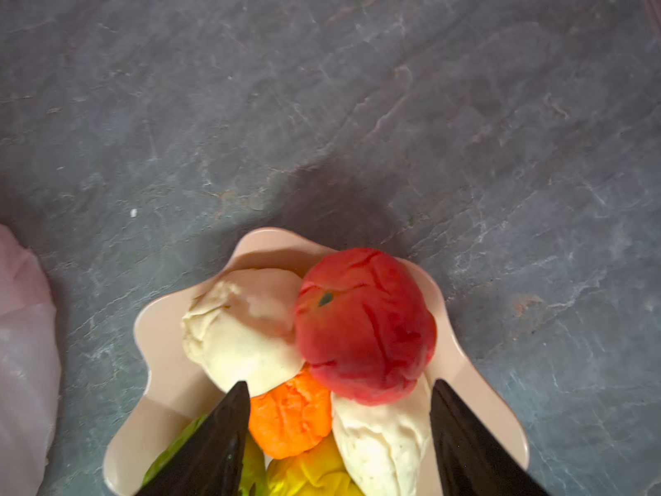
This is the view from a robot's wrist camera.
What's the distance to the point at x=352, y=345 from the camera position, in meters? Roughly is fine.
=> Looks like 0.11 m.
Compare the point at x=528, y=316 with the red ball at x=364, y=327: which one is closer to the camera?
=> The red ball at x=364, y=327 is in front.
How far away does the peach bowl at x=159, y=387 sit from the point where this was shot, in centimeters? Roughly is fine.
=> It's 21 cm away.
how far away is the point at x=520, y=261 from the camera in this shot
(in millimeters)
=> Roughly 207 mm from the viewpoint.
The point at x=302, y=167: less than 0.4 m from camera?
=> Yes
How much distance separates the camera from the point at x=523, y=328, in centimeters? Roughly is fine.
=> 21 cm or so.
